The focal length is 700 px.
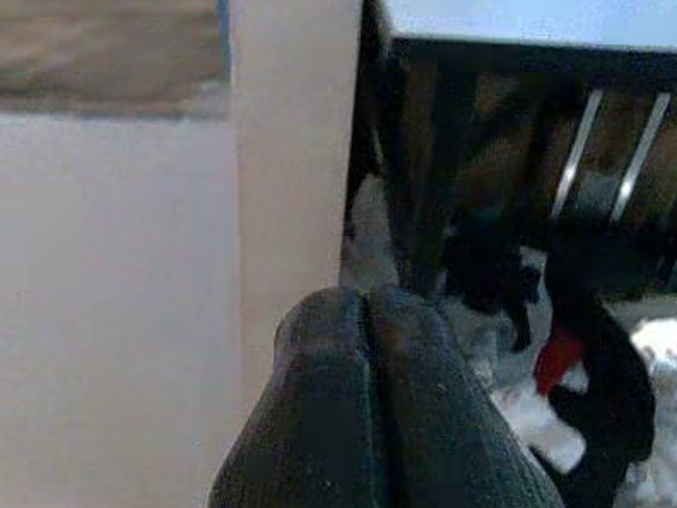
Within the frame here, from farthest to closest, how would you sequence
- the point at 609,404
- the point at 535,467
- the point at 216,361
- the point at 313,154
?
the point at 609,404 → the point at 216,361 → the point at 313,154 → the point at 535,467

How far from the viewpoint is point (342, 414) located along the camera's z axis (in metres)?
0.066

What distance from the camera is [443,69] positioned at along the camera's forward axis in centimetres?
46.0

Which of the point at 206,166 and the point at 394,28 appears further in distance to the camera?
the point at 206,166

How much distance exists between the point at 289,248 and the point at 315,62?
0.181 meters

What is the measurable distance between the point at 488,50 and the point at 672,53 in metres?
0.112

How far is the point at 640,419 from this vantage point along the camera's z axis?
915mm

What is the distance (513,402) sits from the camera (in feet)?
2.716

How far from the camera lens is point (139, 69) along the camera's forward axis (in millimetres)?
524

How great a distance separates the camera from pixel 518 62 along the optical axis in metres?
0.427

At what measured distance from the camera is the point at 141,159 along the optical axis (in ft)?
1.903

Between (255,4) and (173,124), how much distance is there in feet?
0.400

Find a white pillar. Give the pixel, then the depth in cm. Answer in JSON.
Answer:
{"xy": [301, 74], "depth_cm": 53.2}

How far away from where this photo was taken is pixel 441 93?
1.549ft

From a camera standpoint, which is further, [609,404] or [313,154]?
[609,404]

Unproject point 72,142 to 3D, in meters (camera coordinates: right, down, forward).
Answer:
(-0.220, -0.092, 0.569)

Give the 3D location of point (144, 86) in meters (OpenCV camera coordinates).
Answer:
(-0.150, -0.130, 0.535)

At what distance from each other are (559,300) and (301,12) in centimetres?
69.3
